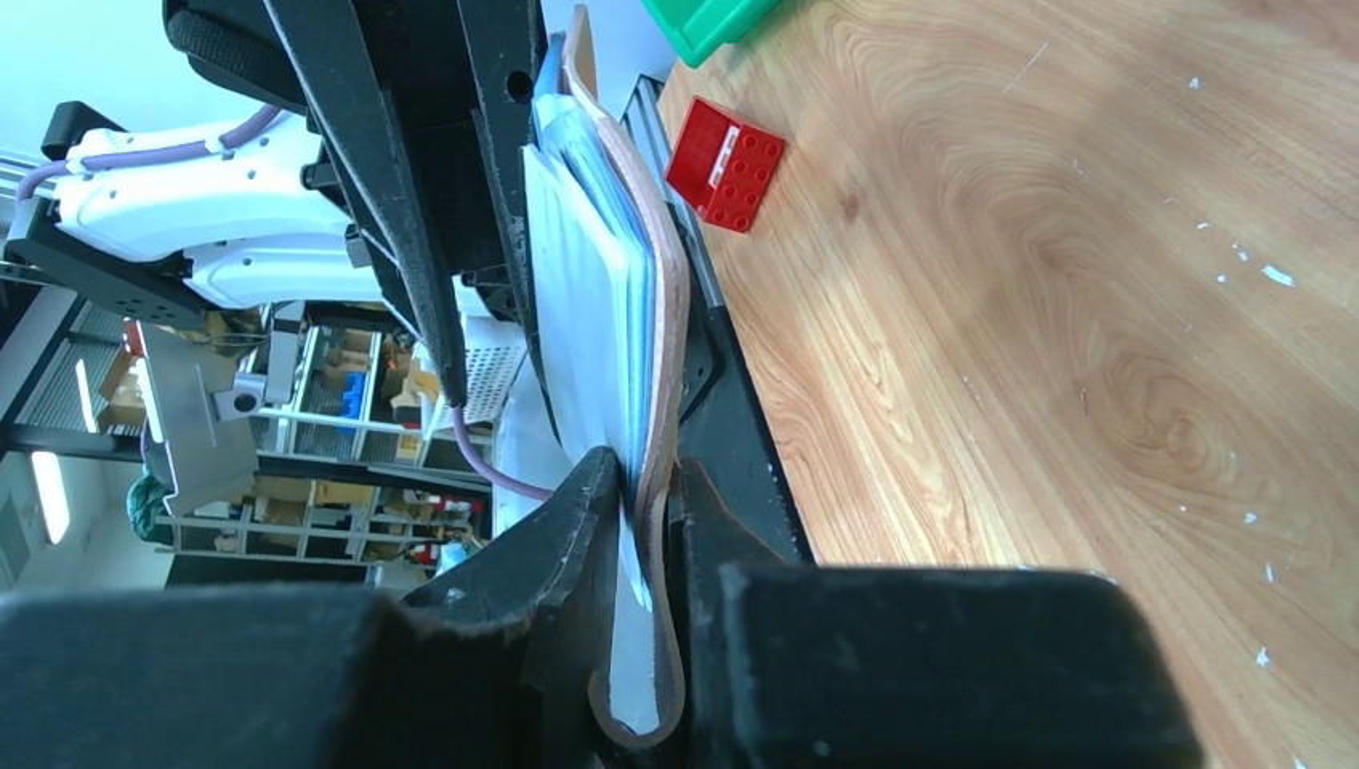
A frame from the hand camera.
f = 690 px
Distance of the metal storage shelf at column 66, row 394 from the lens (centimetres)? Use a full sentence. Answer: The estimated depth of the metal storage shelf at column 66, row 394 from the camera is 373.6 cm.
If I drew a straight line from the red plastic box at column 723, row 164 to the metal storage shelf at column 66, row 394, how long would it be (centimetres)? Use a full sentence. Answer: The real-world distance between the red plastic box at column 723, row 164 and the metal storage shelf at column 66, row 394 is approximately 469.4 cm.
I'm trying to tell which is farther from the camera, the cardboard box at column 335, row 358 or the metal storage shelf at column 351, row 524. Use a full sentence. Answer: Between the cardboard box at column 335, row 358 and the metal storage shelf at column 351, row 524, the more distant from the lens is the metal storage shelf.
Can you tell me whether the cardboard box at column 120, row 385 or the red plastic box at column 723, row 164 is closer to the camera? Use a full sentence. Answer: Between the cardboard box at column 120, row 385 and the red plastic box at column 723, row 164, the one that comes first in depth is the red plastic box.
